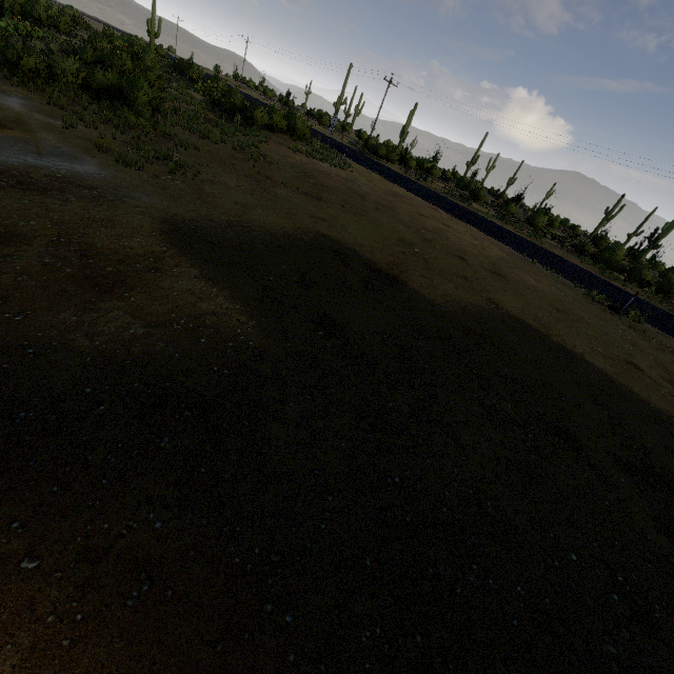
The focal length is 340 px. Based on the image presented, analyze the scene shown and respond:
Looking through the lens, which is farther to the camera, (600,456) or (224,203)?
(224,203)

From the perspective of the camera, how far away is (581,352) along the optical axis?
33.1 feet

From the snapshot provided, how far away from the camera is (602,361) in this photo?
10.1 m

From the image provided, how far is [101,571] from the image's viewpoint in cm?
249

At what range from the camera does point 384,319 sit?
24.6 feet

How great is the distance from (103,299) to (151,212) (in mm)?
3777

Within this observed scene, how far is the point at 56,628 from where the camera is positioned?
2178mm

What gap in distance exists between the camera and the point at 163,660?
2.22 metres

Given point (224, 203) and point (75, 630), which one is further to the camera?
point (224, 203)

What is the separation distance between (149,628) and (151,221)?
7.37 meters

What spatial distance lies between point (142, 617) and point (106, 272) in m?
4.95

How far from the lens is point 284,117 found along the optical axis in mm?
26578

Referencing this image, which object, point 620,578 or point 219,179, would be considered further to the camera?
point 219,179

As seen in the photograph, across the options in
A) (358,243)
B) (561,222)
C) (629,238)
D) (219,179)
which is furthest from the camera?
(629,238)

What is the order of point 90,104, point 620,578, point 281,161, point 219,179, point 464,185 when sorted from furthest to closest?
point 464,185
point 281,161
point 90,104
point 219,179
point 620,578

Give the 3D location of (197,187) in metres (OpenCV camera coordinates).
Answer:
(-4.42, -4.72, 10.66)

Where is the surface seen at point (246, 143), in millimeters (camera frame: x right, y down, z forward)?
(-4968, -10662, 18594)

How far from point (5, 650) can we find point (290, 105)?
277ft

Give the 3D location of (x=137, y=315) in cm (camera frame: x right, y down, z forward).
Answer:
(-291, -31, 491)

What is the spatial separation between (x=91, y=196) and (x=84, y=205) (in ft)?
2.37

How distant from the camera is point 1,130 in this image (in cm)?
921

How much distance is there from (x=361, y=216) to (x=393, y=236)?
190cm

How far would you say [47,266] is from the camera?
513 centimetres
